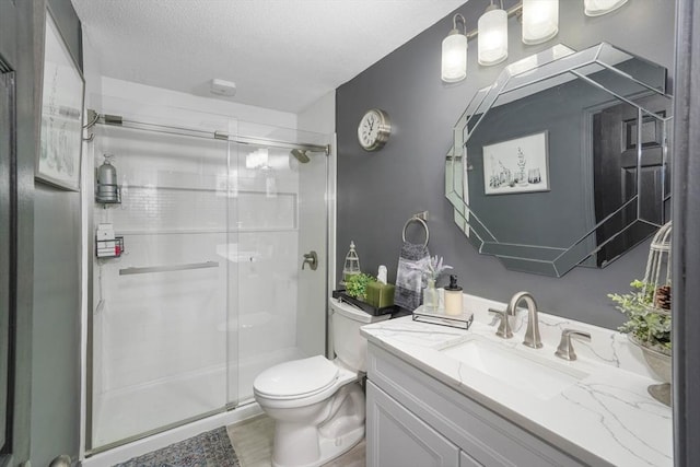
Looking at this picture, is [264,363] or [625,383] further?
[264,363]

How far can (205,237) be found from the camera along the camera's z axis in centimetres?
261

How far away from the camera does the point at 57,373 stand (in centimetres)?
125

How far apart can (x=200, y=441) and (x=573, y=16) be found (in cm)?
272

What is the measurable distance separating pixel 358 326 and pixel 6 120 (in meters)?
1.60

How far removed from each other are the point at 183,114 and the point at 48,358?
1715mm

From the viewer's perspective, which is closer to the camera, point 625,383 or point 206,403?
point 625,383

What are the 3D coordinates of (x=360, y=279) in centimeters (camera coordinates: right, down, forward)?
(6, 28, 197)

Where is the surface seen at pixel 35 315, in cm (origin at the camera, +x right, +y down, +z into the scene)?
(-98, 26, 102)

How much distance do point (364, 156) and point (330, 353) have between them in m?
1.51

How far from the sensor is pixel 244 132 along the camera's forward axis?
2.47 m

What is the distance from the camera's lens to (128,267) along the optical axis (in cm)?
234

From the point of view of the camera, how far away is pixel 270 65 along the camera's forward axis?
210cm

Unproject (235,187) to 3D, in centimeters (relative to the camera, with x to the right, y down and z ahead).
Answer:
(-92, -37, 260)

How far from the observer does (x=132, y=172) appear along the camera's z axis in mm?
2326

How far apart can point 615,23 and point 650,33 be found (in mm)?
114

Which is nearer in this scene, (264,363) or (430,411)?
(430,411)

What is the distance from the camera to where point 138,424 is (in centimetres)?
198

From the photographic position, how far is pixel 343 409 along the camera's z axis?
74.2 inches

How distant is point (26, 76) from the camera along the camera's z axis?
0.48 metres

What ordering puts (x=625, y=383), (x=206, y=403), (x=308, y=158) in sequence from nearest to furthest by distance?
(x=625, y=383) < (x=206, y=403) < (x=308, y=158)

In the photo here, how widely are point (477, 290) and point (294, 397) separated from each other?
3.26 feet

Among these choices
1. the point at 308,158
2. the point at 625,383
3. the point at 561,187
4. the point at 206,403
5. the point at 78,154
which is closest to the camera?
the point at 625,383
